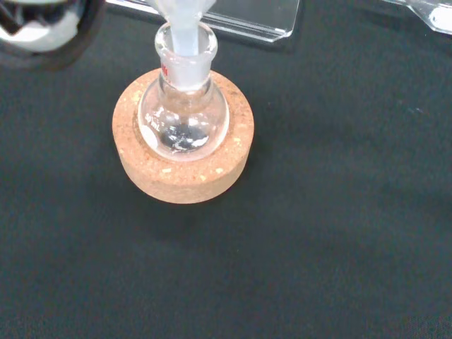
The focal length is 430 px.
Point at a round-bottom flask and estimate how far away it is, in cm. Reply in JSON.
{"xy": [182, 107], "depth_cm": 21.1}
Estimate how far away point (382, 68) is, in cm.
30.7
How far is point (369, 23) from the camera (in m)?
0.32
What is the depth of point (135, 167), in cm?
22.6
